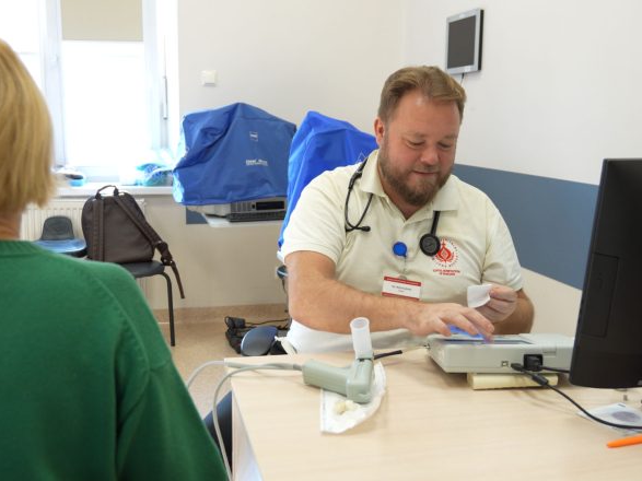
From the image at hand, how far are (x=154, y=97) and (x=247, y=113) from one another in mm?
1029

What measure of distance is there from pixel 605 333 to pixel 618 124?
58.4 inches

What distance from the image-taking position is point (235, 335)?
3836 mm

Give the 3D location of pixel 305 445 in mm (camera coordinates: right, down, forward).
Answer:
(-25, 332, 1109)

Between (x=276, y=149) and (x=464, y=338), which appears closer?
(x=464, y=338)

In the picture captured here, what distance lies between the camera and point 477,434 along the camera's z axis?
116cm

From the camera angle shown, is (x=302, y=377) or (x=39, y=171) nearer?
(x=39, y=171)

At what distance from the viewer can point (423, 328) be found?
4.82 feet

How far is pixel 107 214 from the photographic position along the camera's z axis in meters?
3.74

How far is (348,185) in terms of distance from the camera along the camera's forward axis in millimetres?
1900

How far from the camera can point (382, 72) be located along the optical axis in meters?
4.36

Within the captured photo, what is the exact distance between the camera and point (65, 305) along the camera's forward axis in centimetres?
69

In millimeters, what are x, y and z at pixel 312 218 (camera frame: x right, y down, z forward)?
(-23, -60, 1820)

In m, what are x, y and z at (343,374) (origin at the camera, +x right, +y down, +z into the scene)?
(0.04, 0.25, 1.30)

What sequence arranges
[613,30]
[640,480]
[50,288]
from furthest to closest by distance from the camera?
[613,30]
[640,480]
[50,288]

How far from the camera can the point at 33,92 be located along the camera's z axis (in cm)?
71

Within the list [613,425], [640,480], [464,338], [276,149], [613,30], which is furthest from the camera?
[276,149]

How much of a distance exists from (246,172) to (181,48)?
0.91m

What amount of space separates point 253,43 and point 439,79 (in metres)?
2.52

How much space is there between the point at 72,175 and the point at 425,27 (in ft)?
7.37

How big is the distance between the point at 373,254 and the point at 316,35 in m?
2.75

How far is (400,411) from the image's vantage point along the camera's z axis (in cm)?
125
